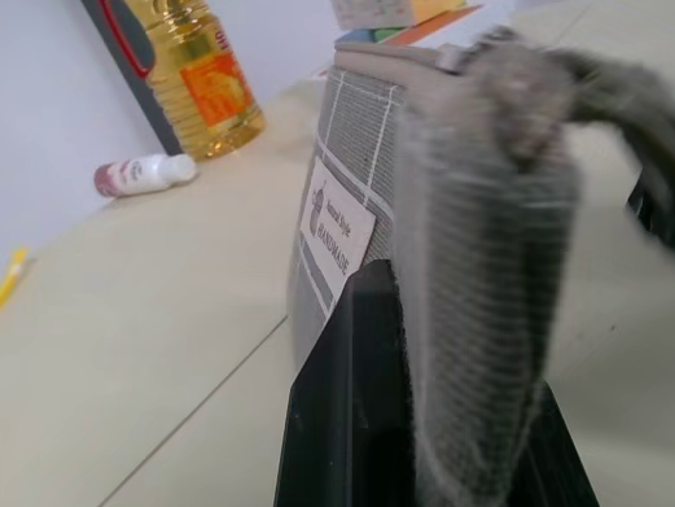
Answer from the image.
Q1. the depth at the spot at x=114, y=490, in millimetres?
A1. 204mm

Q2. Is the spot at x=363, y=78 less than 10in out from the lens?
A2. yes

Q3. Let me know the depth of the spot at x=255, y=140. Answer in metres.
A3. 0.555m

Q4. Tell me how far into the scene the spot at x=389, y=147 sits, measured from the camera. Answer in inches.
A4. 4.3in

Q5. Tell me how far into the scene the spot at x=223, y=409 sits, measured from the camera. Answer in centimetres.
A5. 21.8cm

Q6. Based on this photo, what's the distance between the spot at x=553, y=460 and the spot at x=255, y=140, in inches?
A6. 20.7in

